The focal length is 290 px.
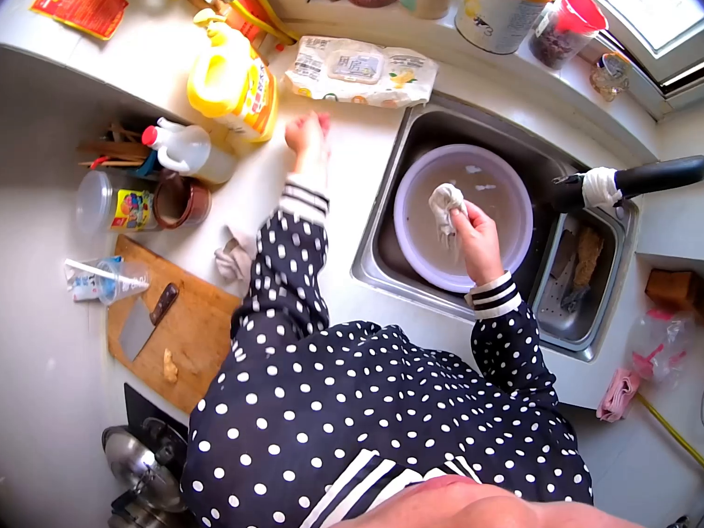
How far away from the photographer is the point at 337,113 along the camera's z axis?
453mm

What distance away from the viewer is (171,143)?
1.119ft

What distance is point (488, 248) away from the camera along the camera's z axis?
0.345 m

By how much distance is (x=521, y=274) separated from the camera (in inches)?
23.17

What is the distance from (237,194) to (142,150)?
23.1cm

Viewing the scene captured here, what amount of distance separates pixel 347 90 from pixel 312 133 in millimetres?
118

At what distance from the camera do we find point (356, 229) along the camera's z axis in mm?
500

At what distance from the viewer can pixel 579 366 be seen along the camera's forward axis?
0.478m

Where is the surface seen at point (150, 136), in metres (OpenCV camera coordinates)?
(-0.277, -0.180, 0.294)

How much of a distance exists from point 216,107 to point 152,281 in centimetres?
41.4

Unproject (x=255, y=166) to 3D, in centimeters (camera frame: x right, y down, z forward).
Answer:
(-18.8, -19.2, 51.6)

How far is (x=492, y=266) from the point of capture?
0.344m

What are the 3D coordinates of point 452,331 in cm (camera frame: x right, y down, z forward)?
(18.9, 12.5, 50.3)

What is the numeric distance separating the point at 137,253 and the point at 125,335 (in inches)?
8.97

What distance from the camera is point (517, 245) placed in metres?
0.602

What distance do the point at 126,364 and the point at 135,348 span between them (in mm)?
99

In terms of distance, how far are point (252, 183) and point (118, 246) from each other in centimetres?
39.1

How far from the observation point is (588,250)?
532mm
